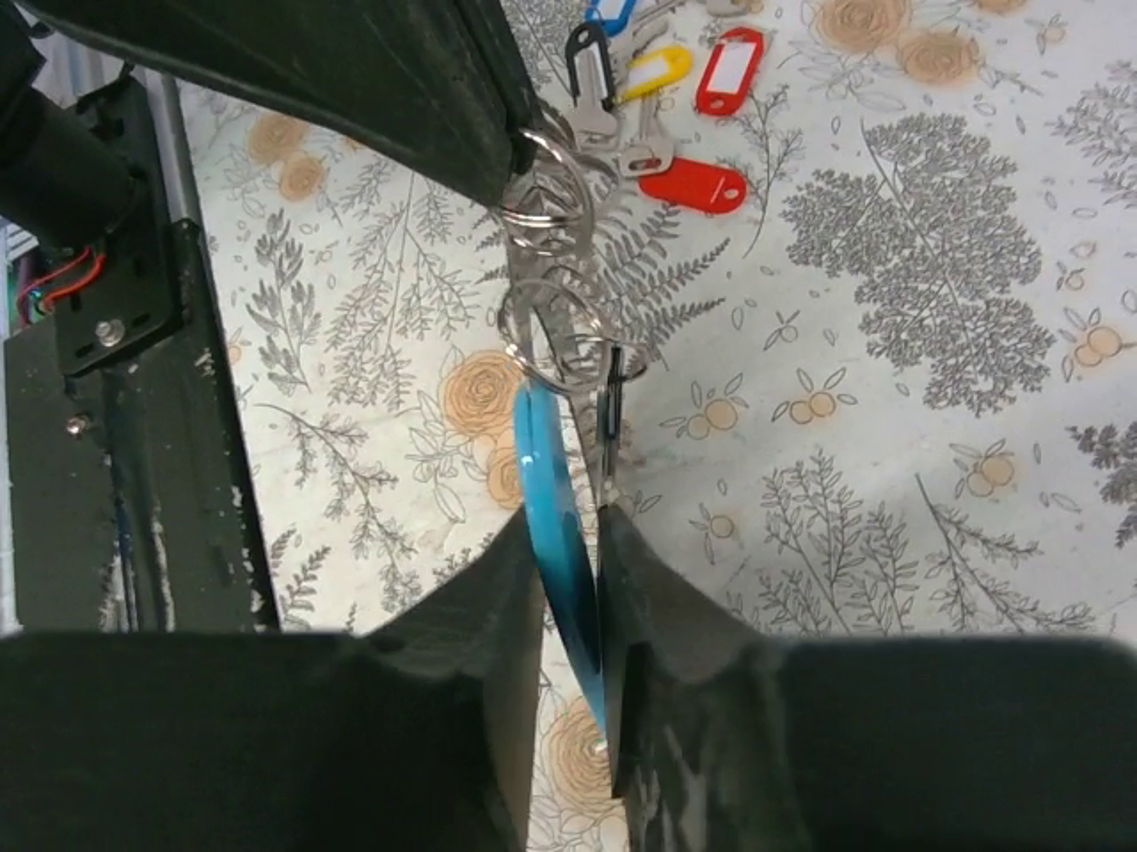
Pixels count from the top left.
Measured end to end, the red tag seen at (697, 185) is approximately 4.1 centimeters.
The cloth seen at (882, 416) lies at roughly 24.8 centimeters from the camera.
